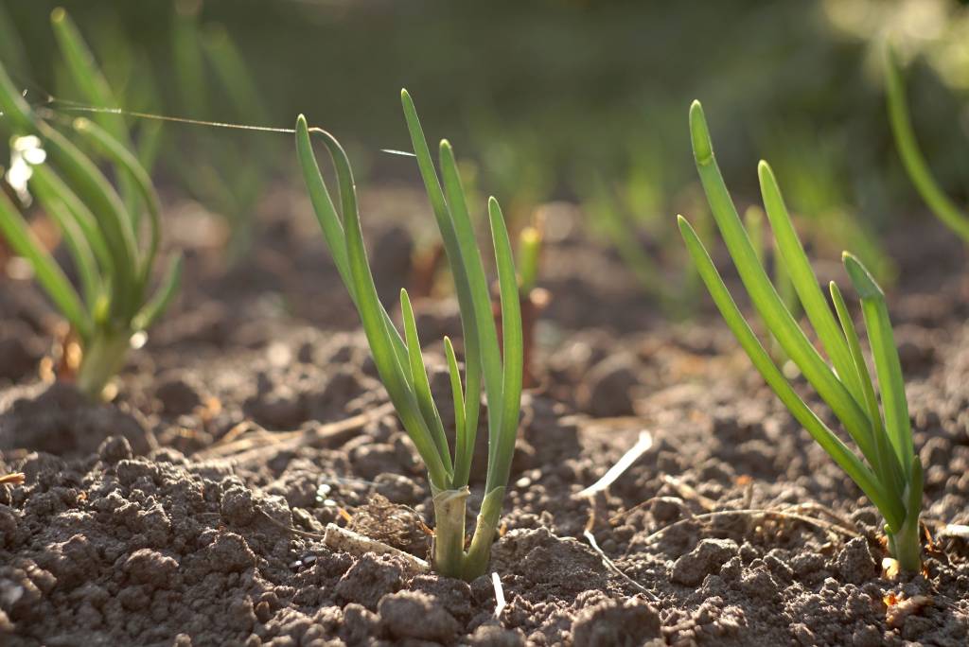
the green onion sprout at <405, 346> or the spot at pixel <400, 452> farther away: spot at pixel <400, 452>
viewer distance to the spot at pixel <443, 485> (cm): 44.1
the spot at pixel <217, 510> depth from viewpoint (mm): 468
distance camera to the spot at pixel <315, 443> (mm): 554
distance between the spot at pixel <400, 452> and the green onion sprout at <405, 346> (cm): 10.5
